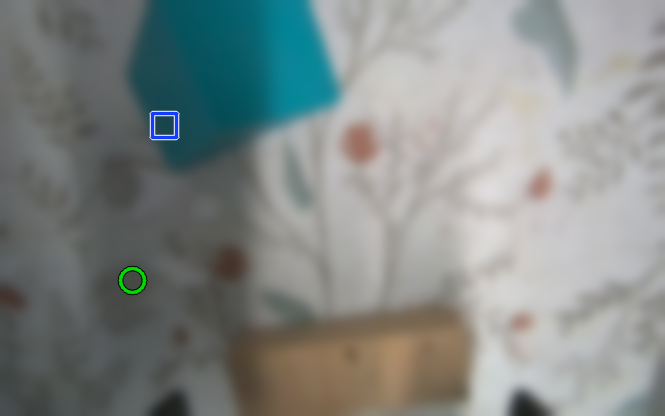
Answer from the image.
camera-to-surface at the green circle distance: 0.114 meters
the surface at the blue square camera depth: 0.093 meters
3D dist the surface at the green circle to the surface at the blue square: 0.054 meters
